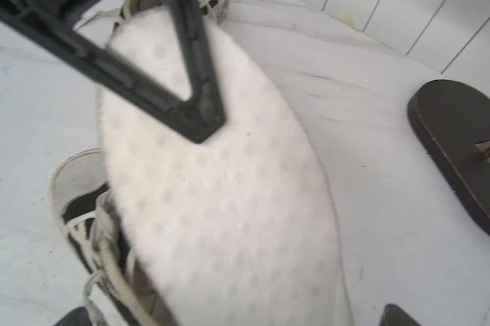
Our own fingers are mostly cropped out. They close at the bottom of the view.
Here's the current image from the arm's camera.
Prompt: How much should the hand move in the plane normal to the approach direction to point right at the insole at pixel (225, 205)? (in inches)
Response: Shift 0.1 in left and 0.9 in up.

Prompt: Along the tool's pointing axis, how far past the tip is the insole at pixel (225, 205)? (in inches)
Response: About 1.1 in.

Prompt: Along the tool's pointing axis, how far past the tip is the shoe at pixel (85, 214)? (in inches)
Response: About 5.0 in.

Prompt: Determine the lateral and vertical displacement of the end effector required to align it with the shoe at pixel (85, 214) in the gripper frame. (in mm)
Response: Shift 121 mm left and 54 mm down.

